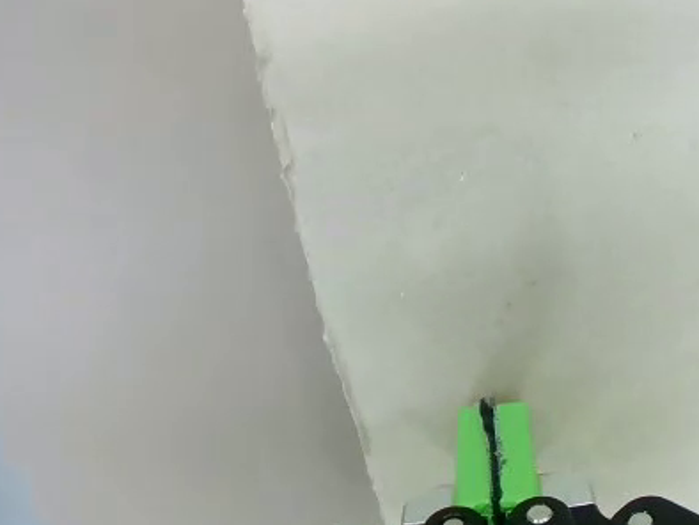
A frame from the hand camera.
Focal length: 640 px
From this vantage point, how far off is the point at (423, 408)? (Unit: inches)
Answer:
The point at (423, 408) sits about 6.0 inches away.
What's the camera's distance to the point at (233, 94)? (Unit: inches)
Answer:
Maybe 11.2 inches.
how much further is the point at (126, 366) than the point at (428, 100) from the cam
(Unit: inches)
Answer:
Just about 8.6 inches.
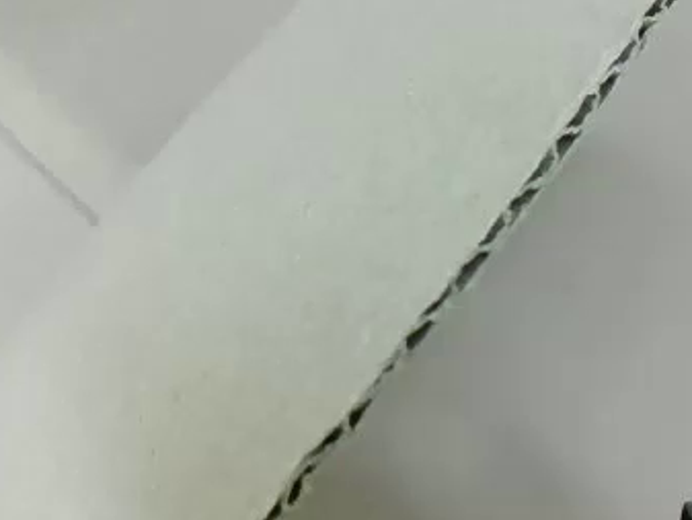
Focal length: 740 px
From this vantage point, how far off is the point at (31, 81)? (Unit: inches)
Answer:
The point at (31, 81) sits about 10.9 inches away.
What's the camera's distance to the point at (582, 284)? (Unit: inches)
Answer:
Maybe 10.1 inches.
